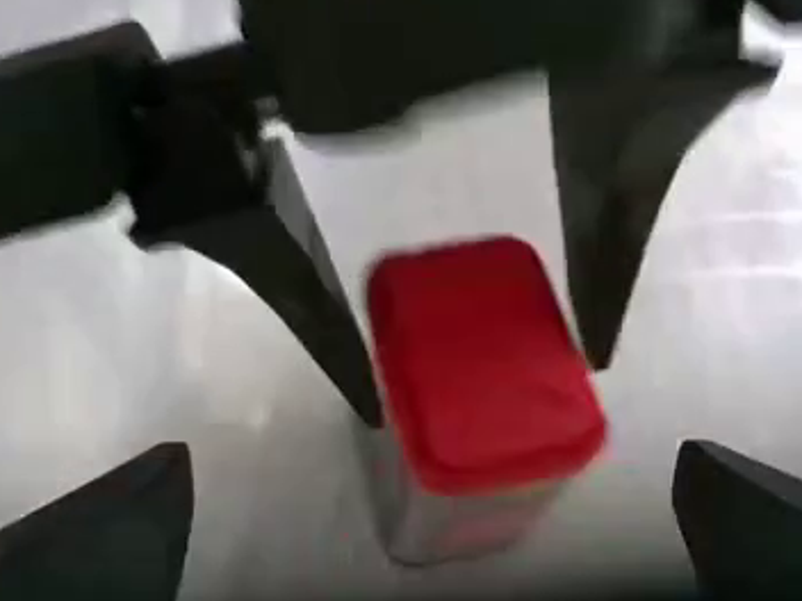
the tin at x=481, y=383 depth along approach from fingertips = 0.055m.
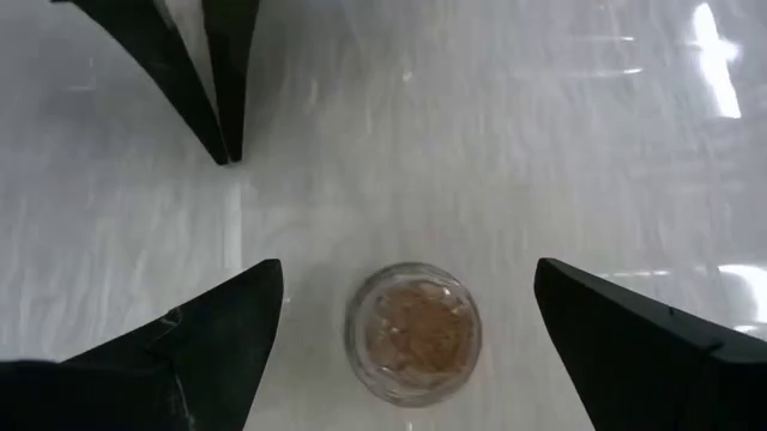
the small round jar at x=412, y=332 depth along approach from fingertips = 0.037m.
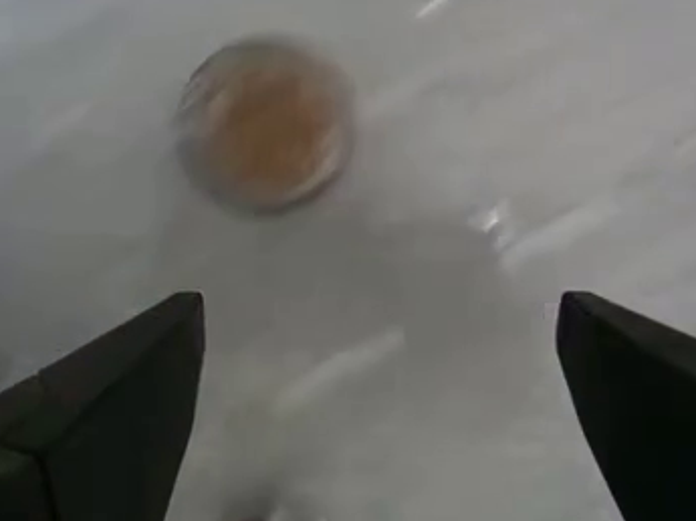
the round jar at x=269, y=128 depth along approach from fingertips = 0.083m.
